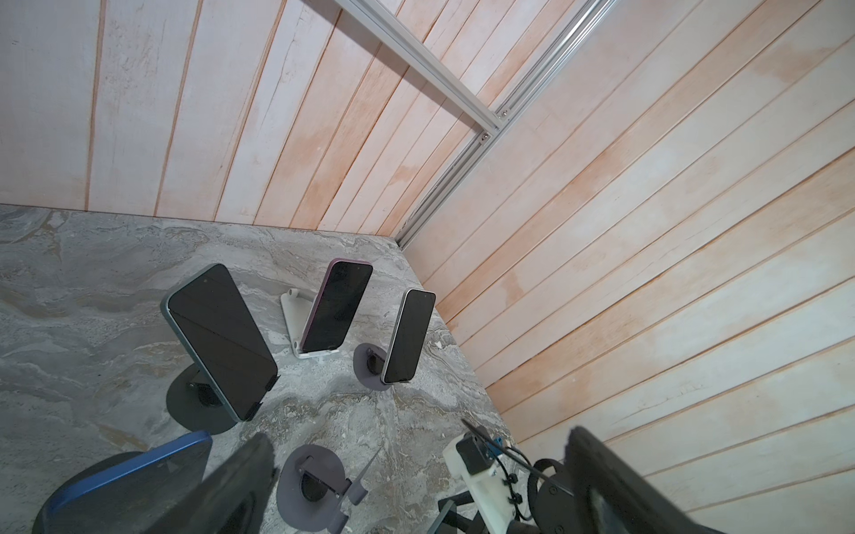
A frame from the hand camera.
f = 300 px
<question>Suppose a sheet of paper hides the photo's left half. Would most of the white stand located at x=295, y=303 be hidden?</question>
<answer>Yes.</answer>
<question>If x were measured leftward from the right edge, which of the white stand located at x=295, y=303 and the image centre would have the higher x, the object or the centre?</question>
<answer>The object.</answer>
